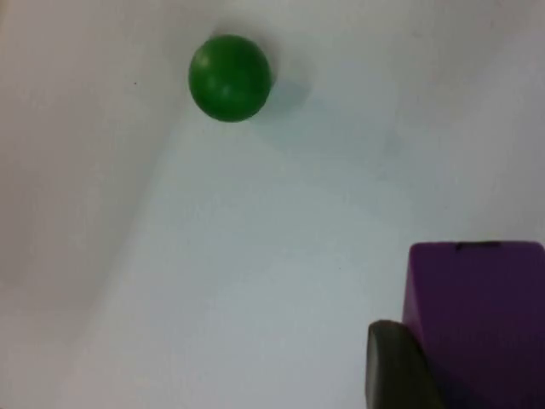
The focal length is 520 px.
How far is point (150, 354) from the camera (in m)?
0.345
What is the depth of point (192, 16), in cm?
29.7
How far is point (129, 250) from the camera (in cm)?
33.2
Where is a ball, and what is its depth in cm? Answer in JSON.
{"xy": [230, 70], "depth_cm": 26.1}
